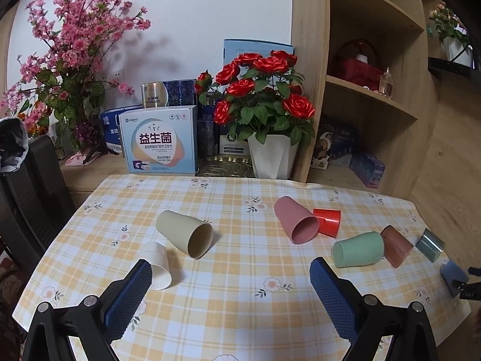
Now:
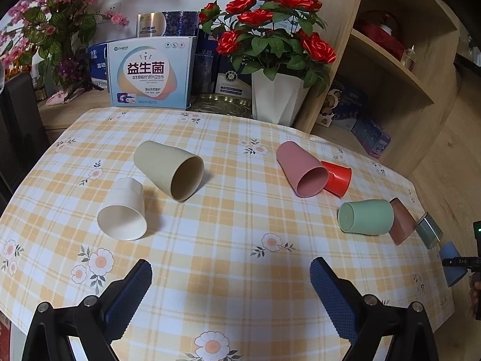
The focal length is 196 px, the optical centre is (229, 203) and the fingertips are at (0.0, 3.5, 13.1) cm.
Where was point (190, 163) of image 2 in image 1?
[202, 228]
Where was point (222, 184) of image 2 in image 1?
[229, 241]
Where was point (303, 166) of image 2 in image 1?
[296, 217]
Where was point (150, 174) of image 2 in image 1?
[170, 238]
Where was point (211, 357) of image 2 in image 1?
out of view
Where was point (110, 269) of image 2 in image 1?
[144, 311]
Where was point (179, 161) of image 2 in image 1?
[193, 228]
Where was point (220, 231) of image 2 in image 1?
[229, 279]
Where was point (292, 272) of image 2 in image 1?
[290, 306]
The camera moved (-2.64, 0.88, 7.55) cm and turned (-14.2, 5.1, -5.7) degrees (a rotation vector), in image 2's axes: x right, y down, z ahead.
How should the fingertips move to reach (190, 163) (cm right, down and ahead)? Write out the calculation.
Same point in image 1: (202, 228)
Lens distortion: too large to triangulate
Depth by eye ≈ 28.9 cm
Right of the camera ≈ -6.0 cm
Down from the camera ≈ -6.0 cm
Offset = (right, down, depth) - fingertips = (-6.0, -6.0, 28.9) - (0.0, 3.5, 13.1) = (-6.0, -9.5, 15.8) cm
Between the fingers? no
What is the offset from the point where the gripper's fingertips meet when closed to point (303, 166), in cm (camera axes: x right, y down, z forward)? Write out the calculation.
Same point in image 1: (296, 217)
Lens distortion: too large to triangulate
Depth by eye ≈ 31.1 cm
Right of the camera ≈ 12.5 cm
Down from the camera ≈ -6.3 cm
Offset = (right, down, depth) - fingertips = (12.5, -6.3, 31.1) - (0.0, 3.5, 13.1) = (12.5, -9.8, 18.0) cm
Between the fingers? no
